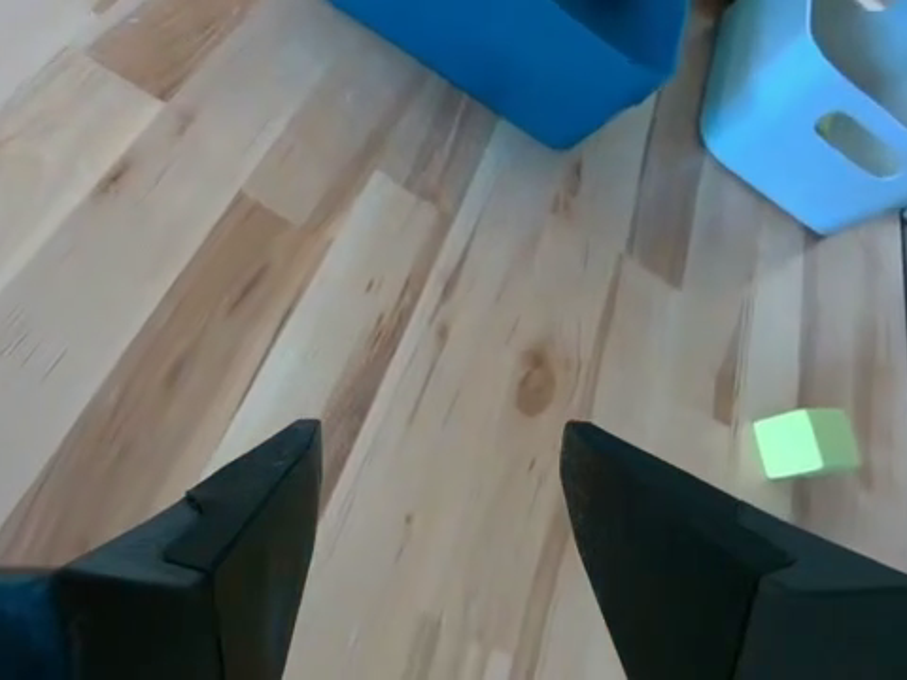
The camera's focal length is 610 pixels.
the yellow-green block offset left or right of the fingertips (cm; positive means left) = -18.7
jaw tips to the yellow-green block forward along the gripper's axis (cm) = 16.5
